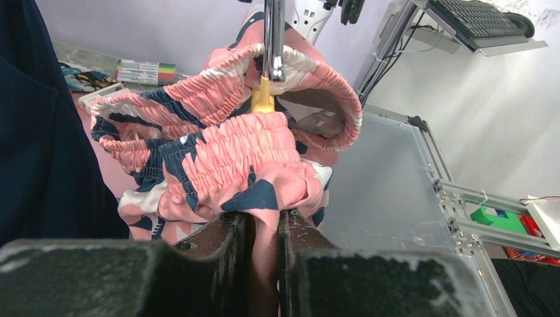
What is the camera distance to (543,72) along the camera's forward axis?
0.994 meters

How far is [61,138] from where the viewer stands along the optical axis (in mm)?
259

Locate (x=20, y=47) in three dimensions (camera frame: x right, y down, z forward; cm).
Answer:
(-18.8, -8.2, 20.5)

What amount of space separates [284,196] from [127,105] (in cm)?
9.0

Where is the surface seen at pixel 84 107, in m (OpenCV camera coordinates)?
(-0.411, -0.112, 0.595)

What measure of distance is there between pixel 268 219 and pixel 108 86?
2.296ft

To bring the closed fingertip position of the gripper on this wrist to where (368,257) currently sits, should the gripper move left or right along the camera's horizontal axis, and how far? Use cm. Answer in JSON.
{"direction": "right", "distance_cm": 1.7}

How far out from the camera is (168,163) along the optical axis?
5.09 inches

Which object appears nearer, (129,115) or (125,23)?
(129,115)

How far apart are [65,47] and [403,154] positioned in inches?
37.76

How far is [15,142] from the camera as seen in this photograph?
0.737ft

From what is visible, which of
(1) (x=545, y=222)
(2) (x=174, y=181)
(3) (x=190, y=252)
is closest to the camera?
(3) (x=190, y=252)

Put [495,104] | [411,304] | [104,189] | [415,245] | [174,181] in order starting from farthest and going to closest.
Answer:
[495,104], [415,245], [104,189], [174,181], [411,304]

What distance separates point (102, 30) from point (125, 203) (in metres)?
0.814

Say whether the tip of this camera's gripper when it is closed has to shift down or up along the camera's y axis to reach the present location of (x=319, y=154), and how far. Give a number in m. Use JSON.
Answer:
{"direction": "up", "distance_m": 0.021}

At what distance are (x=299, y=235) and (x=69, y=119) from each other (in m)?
0.276

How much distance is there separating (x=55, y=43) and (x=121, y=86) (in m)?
0.272

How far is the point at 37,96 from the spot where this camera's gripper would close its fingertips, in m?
0.197

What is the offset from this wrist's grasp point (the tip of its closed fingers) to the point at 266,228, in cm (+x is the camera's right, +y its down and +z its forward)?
(0.2, 0.5, -5.5)

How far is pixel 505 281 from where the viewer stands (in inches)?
27.71

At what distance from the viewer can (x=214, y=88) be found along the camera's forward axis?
0.402 feet

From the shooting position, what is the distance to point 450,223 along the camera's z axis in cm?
66.5

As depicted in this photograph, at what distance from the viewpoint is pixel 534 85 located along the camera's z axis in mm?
1032

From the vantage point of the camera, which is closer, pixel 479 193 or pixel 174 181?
pixel 174 181

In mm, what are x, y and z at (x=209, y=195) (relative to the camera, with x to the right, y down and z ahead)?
(-30, 15, 122)

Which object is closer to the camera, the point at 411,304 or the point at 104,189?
the point at 411,304

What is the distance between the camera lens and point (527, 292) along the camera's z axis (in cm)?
70.5
